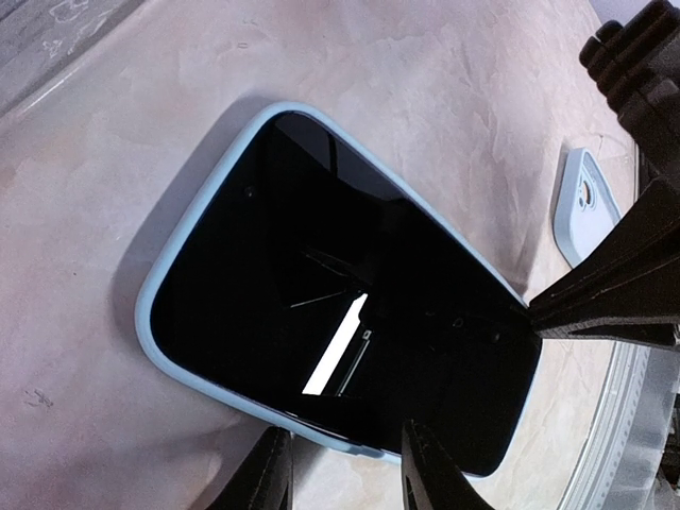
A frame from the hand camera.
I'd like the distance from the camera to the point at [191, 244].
8cm

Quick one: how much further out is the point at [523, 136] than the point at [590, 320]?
6cm

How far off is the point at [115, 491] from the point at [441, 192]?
14cm

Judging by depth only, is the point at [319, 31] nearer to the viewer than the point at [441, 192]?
Yes

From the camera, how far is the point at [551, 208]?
18cm

